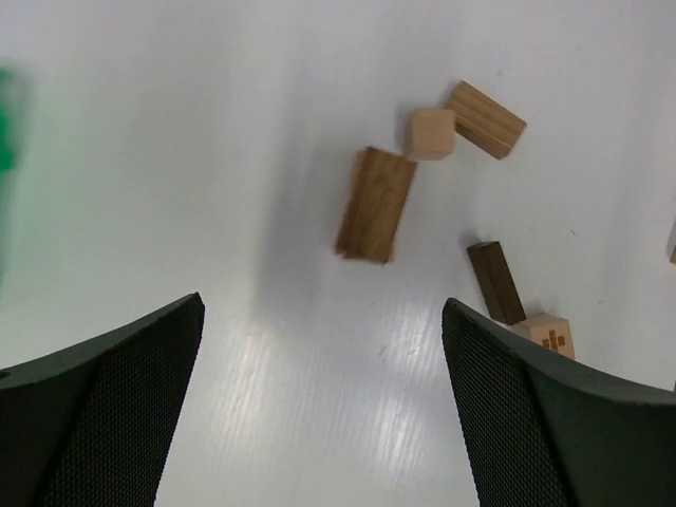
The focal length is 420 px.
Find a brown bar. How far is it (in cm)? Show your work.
Pixel: (383, 179)
Endpoints: (360, 257), (391, 153)
Size in pixels = √((391 − 360)² + (257 − 153)²) = 109 px
True size ≈ 5.9 cm
Distance from the camera = focal length × true size / size in pixels = 420 × 5.9 / 109 = 22.7 cm
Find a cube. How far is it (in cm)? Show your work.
Pixel: (430, 126)
Endpoints: (408, 134), (454, 134)
Size in pixels = 454 − 408 = 46 px
True size ≈ 3.3 cm
Distance from the camera = focal length × true size / size in pixels = 420 × 3.3 / 46 = 30.1 cm
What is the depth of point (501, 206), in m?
0.319
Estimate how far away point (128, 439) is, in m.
0.098
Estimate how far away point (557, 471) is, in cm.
7.0
